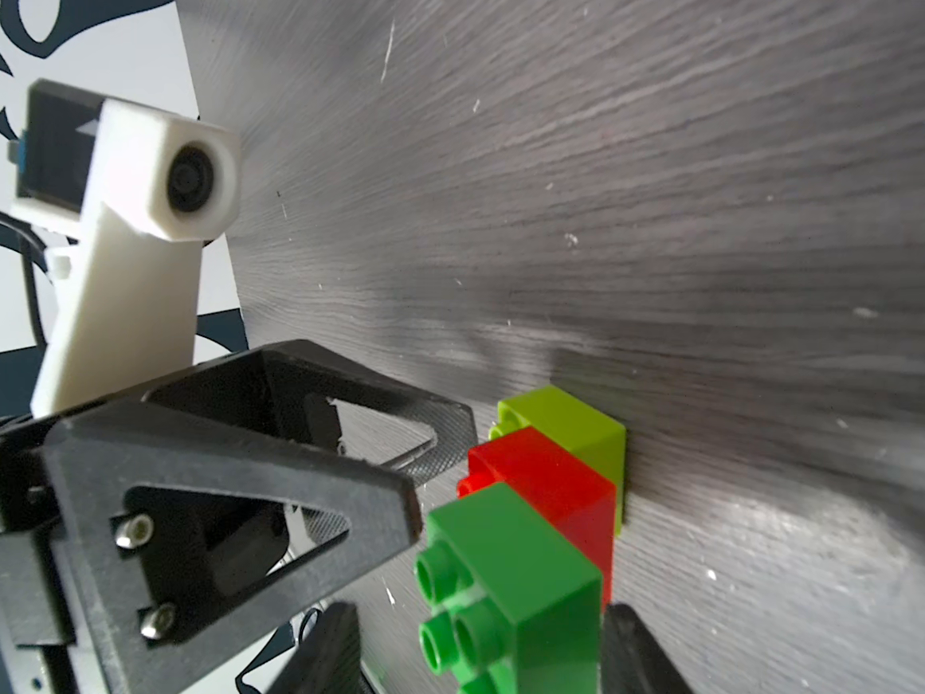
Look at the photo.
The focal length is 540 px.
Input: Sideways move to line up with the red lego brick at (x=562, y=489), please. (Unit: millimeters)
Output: 15 millimeters to the right
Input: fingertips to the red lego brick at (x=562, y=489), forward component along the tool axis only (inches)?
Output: around 1.0 inches
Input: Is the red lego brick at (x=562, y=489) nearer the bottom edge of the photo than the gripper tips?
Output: no
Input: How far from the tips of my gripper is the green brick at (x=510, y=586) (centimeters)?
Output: around 1.1 centimeters
